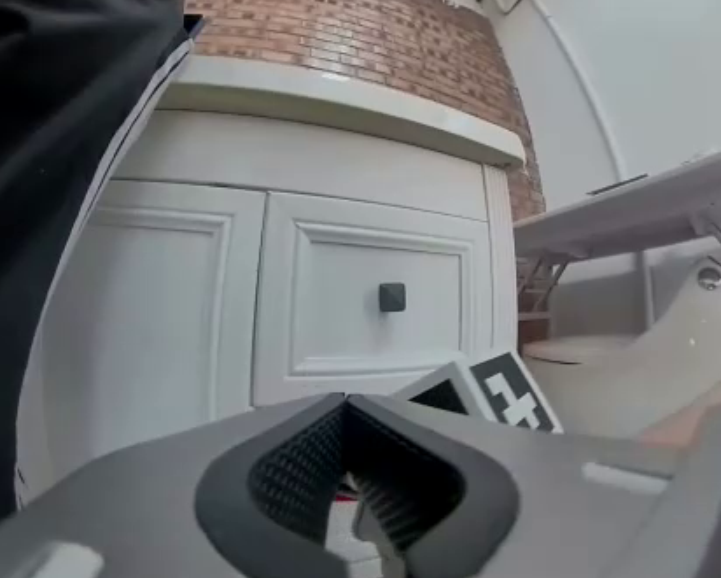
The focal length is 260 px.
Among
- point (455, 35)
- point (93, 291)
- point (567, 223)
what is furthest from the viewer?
point (455, 35)

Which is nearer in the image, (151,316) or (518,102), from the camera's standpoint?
(151,316)

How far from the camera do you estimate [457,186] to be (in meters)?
0.34

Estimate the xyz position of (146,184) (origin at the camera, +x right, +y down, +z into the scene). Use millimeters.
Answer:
(-230, -109, 218)

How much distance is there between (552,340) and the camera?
0.71 m

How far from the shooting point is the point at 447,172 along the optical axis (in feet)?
1.10

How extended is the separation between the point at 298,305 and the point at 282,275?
35 millimetres

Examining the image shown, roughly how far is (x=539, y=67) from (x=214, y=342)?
1861 millimetres

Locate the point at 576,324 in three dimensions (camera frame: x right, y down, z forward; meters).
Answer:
(0.872, 0.159, 0.920)

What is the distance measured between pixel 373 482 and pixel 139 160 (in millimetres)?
353

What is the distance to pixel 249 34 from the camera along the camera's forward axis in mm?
716

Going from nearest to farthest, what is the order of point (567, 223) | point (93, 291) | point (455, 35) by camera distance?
point (93, 291), point (567, 223), point (455, 35)

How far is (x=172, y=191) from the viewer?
0.748 ft

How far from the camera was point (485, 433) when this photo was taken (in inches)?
2.99

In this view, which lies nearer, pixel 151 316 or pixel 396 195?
pixel 151 316

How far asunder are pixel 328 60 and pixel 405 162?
0.90 meters

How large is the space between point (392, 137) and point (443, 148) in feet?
0.25

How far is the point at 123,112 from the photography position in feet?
0.43

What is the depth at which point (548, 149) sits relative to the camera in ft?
3.53

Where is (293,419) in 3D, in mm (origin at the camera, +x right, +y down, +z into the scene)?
(-22, 45, 84)

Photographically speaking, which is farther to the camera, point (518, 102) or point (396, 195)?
point (518, 102)

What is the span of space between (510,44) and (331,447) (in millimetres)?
2095

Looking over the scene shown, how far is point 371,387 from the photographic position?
285 mm
